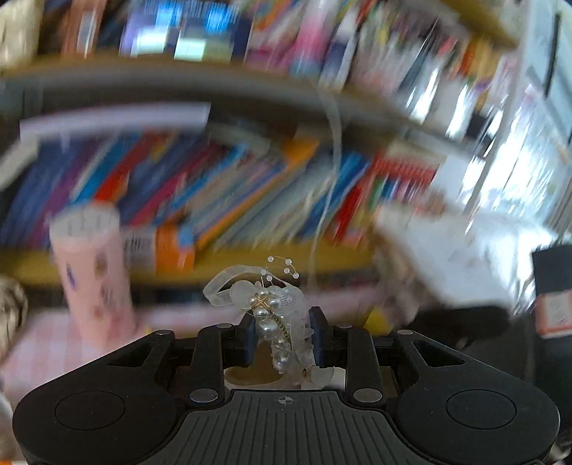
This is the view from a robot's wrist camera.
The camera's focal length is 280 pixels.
From where the picture was taken, the point at (435, 92) is about 14.5 inches away.
The segment joining the point at (213, 150) and the point at (96, 261) has a length of 8.9 inches.
Relative to the camera, the point at (73, 343) sits at a depth of 10.7 inches.
From the lens, the point at (195, 142) is about 14.5 inches away.
The estimated distance from the point at (73, 343) to the point at (492, 185) is 65.1 inches.
